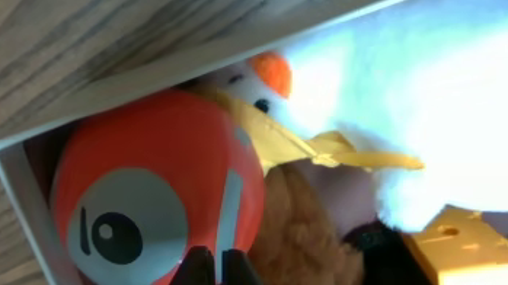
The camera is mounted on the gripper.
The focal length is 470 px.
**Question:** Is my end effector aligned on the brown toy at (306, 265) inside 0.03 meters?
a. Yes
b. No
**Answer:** b

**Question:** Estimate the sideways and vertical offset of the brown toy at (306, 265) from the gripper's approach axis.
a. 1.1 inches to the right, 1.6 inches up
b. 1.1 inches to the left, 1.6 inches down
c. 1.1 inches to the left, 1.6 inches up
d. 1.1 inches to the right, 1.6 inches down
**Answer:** d

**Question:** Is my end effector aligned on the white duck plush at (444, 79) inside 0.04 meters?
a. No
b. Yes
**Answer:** a

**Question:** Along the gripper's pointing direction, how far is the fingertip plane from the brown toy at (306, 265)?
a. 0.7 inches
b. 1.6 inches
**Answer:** b

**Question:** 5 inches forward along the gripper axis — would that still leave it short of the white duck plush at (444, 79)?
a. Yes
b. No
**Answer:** b

